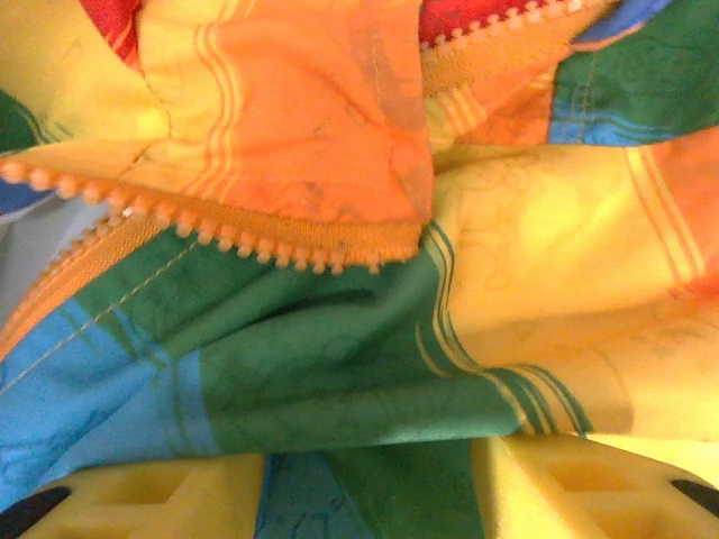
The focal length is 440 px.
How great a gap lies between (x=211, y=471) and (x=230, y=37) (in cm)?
7.5

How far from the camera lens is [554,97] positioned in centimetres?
9.0

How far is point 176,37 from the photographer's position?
0.265 ft

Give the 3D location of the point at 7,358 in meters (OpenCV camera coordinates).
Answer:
(-0.067, 0.017, 0.081)

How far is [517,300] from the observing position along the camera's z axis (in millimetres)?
87

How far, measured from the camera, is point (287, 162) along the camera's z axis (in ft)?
0.27

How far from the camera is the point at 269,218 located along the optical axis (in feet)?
0.26

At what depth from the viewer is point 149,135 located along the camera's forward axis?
3.28 inches

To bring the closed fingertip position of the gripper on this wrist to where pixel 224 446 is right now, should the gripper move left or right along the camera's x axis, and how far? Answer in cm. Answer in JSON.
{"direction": "left", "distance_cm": 2.5}

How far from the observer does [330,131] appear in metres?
0.08

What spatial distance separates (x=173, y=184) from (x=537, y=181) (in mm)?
70

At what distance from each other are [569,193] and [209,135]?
7.2 cm

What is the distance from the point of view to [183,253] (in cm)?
8.4

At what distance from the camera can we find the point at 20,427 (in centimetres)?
7.8

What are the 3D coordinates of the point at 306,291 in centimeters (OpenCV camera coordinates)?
(-1.1, 0.4, 8.4)

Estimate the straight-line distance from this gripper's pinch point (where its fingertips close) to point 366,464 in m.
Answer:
0.009

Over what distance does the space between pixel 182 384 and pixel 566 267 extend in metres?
0.08

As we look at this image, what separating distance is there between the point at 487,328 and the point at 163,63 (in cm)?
8.0

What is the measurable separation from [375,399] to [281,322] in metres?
0.02

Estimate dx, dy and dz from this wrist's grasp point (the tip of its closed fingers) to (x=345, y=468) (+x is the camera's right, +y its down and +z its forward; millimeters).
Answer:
(-5, 3, -9)

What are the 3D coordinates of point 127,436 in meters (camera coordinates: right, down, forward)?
(-0.039, 0.028, 0.072)
